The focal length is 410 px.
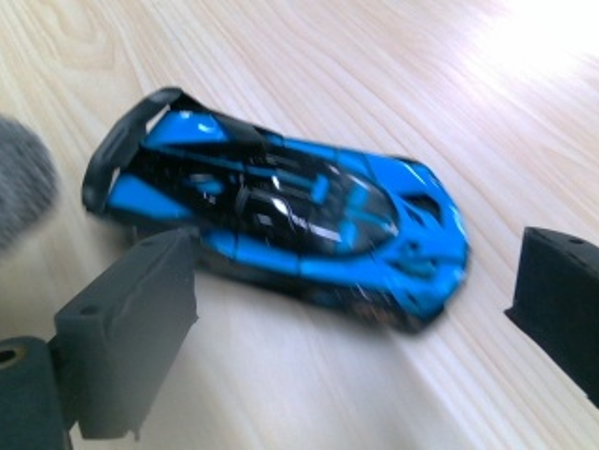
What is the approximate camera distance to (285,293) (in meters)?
0.162

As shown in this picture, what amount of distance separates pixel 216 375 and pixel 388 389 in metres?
0.063

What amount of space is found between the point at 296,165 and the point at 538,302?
98mm

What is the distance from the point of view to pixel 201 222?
15.3cm

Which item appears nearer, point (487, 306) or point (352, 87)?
point (487, 306)

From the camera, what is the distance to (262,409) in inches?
5.65

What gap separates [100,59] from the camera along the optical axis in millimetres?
242

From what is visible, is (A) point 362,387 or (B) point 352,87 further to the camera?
(B) point 352,87

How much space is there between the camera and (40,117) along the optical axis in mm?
217

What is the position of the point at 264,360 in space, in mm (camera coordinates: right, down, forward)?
(-13, 51, 152)

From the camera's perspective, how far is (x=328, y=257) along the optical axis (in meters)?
0.148

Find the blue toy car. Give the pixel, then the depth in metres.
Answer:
[296,220], 0.149 metres

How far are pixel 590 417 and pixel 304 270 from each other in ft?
0.379

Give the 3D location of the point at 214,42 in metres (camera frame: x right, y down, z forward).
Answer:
(-0.052, -0.112, 0.250)

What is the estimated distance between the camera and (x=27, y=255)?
0.176 meters

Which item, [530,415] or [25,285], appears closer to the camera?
[530,415]

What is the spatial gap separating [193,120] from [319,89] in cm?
8.3

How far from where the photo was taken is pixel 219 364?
15.2 centimetres
